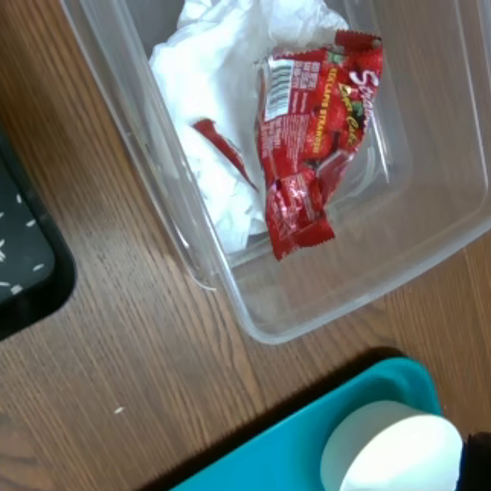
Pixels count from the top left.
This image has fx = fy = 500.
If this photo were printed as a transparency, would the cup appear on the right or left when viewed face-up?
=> right
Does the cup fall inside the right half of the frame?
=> yes
